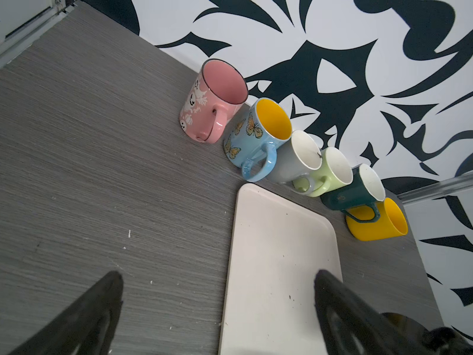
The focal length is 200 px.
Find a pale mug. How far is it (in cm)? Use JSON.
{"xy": [298, 161], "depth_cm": 36.1}
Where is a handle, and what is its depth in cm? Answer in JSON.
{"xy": [268, 147], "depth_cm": 32.8}
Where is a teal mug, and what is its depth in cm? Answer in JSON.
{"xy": [363, 193], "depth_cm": 42.1}
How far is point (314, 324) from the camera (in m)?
0.351
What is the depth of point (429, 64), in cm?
43.0
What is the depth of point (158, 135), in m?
0.357
